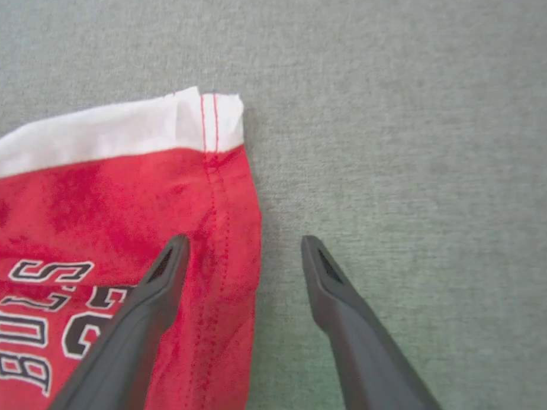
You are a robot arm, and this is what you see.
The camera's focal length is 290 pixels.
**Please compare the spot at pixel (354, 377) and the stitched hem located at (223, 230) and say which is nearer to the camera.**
The spot at pixel (354, 377)

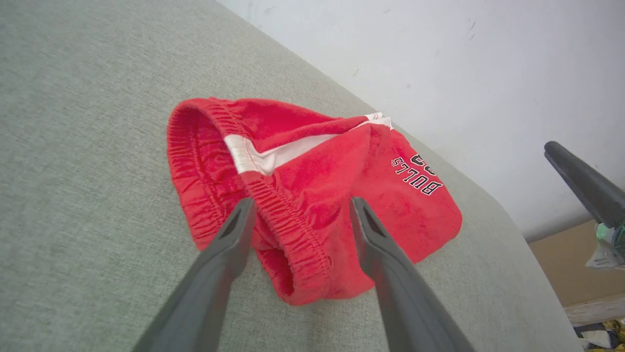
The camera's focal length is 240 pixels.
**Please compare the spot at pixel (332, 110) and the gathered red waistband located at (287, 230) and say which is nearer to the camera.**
The gathered red waistband located at (287, 230)

